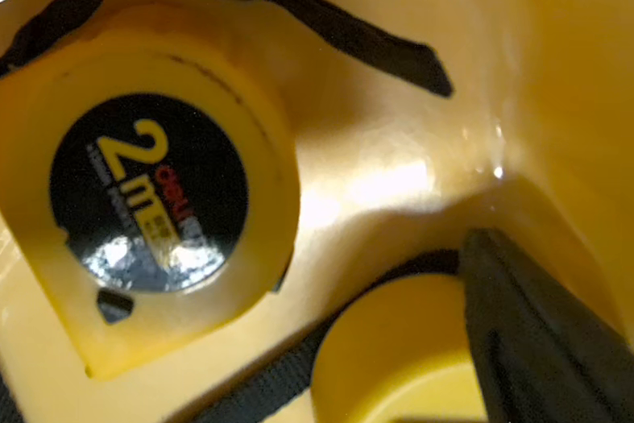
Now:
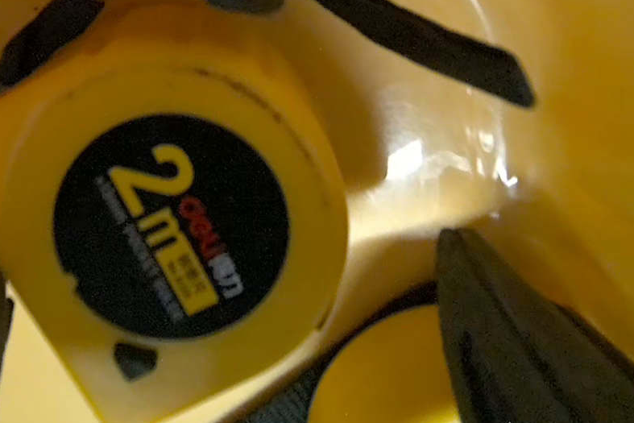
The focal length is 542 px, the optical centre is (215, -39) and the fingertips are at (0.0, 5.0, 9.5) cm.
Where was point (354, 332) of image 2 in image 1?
[354, 297]
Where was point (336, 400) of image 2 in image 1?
[334, 357]
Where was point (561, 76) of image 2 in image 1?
[539, 65]
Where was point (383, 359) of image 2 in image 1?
[375, 320]
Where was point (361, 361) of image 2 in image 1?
[356, 322]
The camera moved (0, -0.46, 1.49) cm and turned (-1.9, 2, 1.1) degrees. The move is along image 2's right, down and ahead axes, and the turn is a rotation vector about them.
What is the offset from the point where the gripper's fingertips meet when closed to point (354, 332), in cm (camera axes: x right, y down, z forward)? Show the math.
In image 1: (354, 297)
Lens distortion: small
With the camera's turn undone = (354, 297) rotated by (1.9, -2, -1.1) degrees = (338, 267)
Shift in y = 267 − 332 = -65 px
Pixels from centre = 267 − (-39) = 306 px
Depth = (focal length × move down − pixels from centre × move ahead) / shift = (542 × (-0.46) − 306 × 1.49) / (-65) = (-249.32 − 455.94) / (-65) = -705.26 / (-65) = 10.9 cm
Right of the camera ≈ 2.8 cm
Down from the camera ≈ 7.0 cm
Offset = (right, down, depth) − fingertips = (2.8, 7.0, 10.9) − (0.0, 5.0, 9.5) = (2.8, 2.0, 1.4) cm
Would the fingertips close on that exact spot? no
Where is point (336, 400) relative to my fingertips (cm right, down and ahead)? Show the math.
In image 1: (334, 357)
Lens distortion: small
With the camera's turn undone = (334, 357) rotated by (1.9, -2, -1.1) degrees = (319, 325)
Shift in y = 325 − 400 = -75 px
Pixels from centre = 325 − (-39) = 364 px
Depth = (focal length × move down − pixels from centre × move ahead) / shift = (542 × (-0.46) − 364 × 1.49) / (-75) = (-249.32 − 542.36) / (-75) = -791.68 / (-75) = 10.6 cm
Right of the camera ≈ 2.3 cm
Down from the camera ≈ 8.1 cm
Offset = (right, down, depth) − fingertips = (2.3, 8.1, 10.6) − (0.0, 5.0, 9.5) = (2.3, 3.1, 1.1) cm
Would the fingertips close on that exact spot? no
